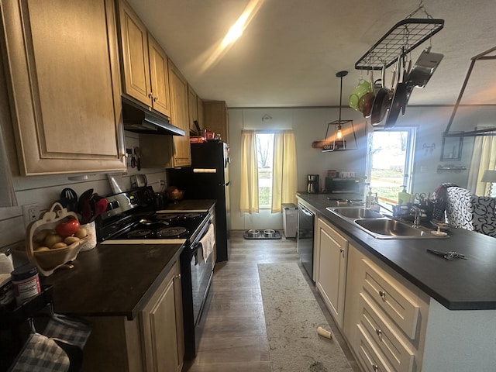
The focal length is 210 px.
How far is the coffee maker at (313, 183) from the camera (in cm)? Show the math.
Endpoints: (313, 174), (312, 193)
Actual size ≈ 35.5 cm
Size in pixels = √((313 - 312)² + (193 - 174)²) = 19 px
Distance from the camera = focal length · actual size / size in pixels = 210 · 35.5 / 19 = 392.4 cm
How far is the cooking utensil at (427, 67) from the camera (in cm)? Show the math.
Endpoints: (434, 52), (412, 86)
Actual size ≈ 26.6 cm
Size in pixels = √((434 - 412)² + (86 - 52)²) = 40 px
Distance from the camera = focal length · actual size / size in pixels = 210 · 26.6 / 40 = 139.7 cm
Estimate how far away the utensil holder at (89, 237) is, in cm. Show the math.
Endpoints: (89, 222), (88, 250)
Actual size ≈ 16.1 cm
Size in pixels = √((89 - 88)² + (250 - 222)²) = 28 px
Distance from the camera = focal length · actual size / size in pixels = 210 · 16.1 / 28 = 120.8 cm
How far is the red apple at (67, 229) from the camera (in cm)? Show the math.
Endpoints: (56, 232), (79, 224)
Actual size ≈ 12.2 cm
Size in pixels = √((79 - 56)² + (232 - 224)²) = 24 px
Distance from the camera = focal length · actual size / size in pixels = 210 · 12.2 / 24 = 106.8 cm
